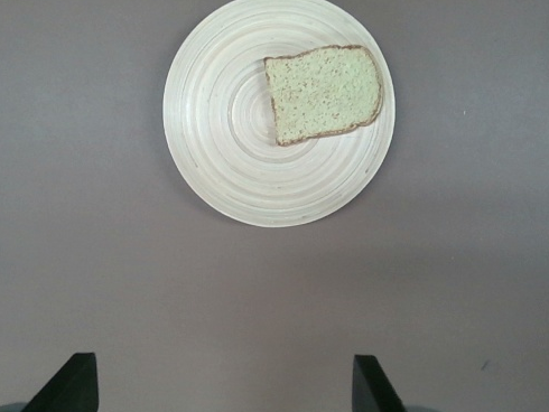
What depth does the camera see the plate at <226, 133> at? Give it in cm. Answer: 59.6 centimetres
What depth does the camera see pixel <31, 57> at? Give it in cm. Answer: 58.3 centimetres
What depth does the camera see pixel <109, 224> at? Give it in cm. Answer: 61.6 centimetres
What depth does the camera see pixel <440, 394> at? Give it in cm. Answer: 66.5 centimetres
